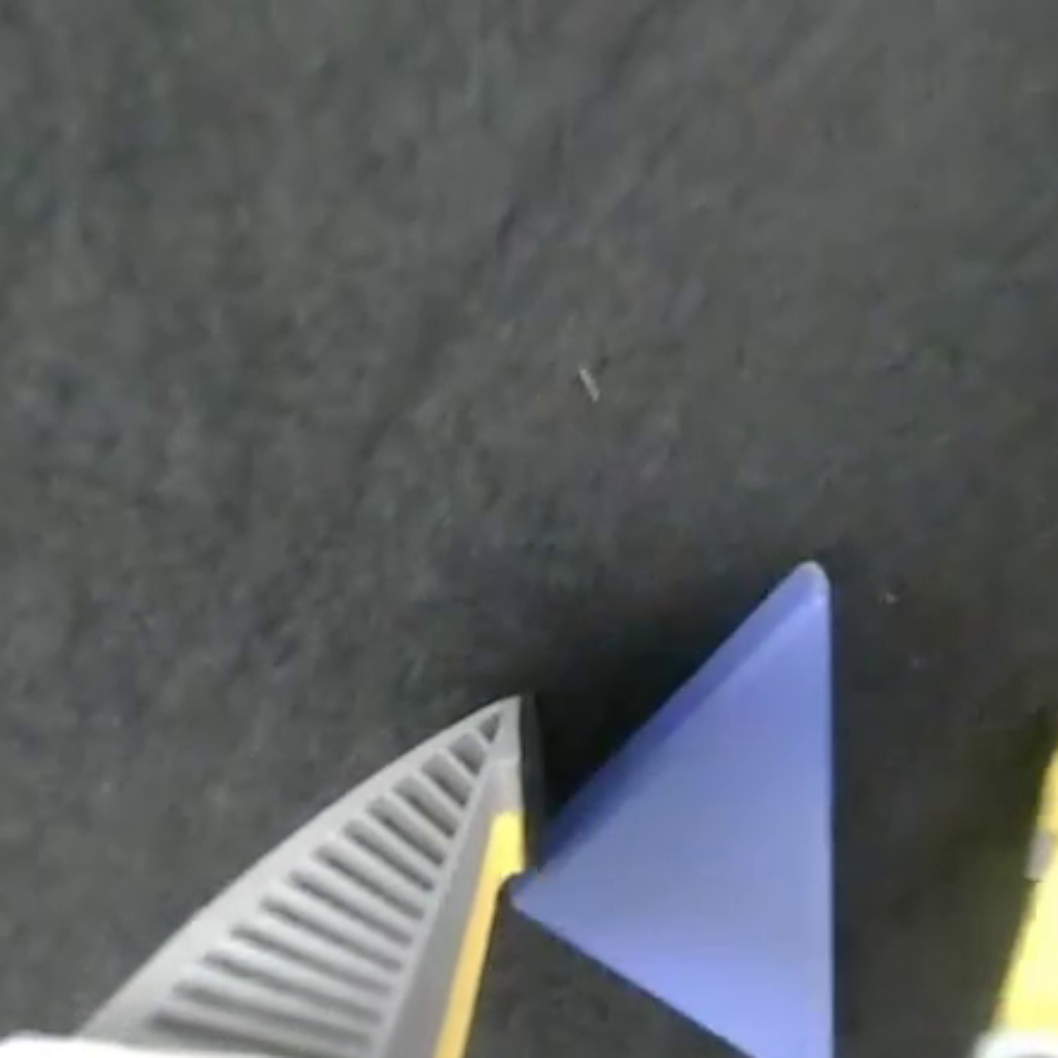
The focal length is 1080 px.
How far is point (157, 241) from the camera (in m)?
0.10
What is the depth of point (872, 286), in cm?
10.2
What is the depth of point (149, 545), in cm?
10.9
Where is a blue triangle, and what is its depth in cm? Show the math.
Pixel: (723, 840)
Edges: (548, 832), (831, 832)
Apparent size = 831 − 548 = 283 px
Physical size ≈ 3.0 cm
Depth = focal length × physical size / apparent size = 1080 × 3.0 / 283 = 11.4 cm
